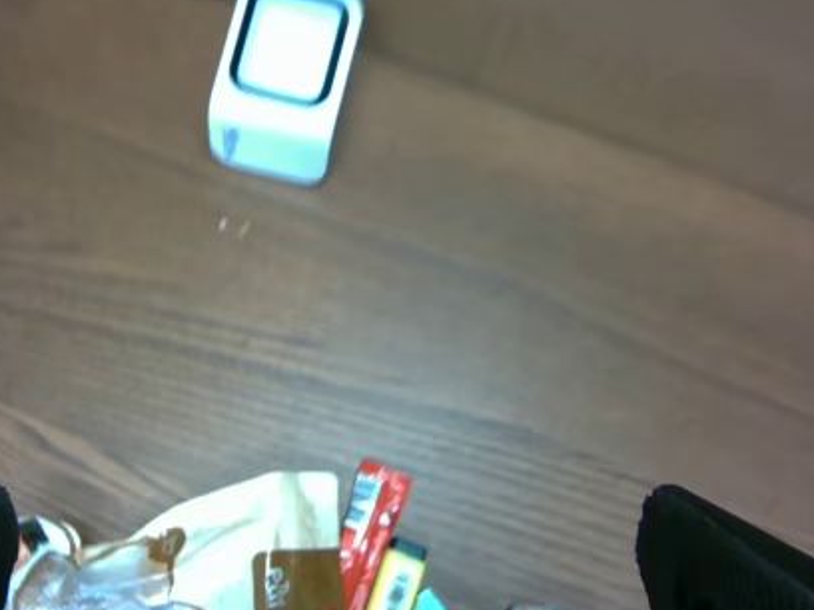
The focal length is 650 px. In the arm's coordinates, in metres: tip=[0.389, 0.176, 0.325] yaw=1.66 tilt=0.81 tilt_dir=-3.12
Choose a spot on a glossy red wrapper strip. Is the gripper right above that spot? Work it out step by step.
Glossy red wrapper strip: pixel (380, 493)
Spot straight below the gripper: (295, 532)
Gap right in the image ≈ 0.051 m
Gap up in the image ≈ 0.024 m
Image right, in the arm's axes = (cos(yaw), sin(yaw)) = (cos(1.66), sin(1.66)) = (-0.089, 0.996)
Image up, in the arm's axes = (-sin(yaw), cos(yaw)) = (-0.996, -0.089)
Move = gap right × image right + gap up × image up = 0.051 × (-0.089, 0.996) + 0.024 × (-0.996, -0.089) = (-0.028, 0.049) m
Target = tip + move = (0.389, 0.176) + (-0.028, 0.049) = (0.361, 0.225) m
Distance to move = √((-0.028)² + 0.049²) = 0.056 m
Lined up (within 0.02 m)? 0.056 ≥ 0.02, so no
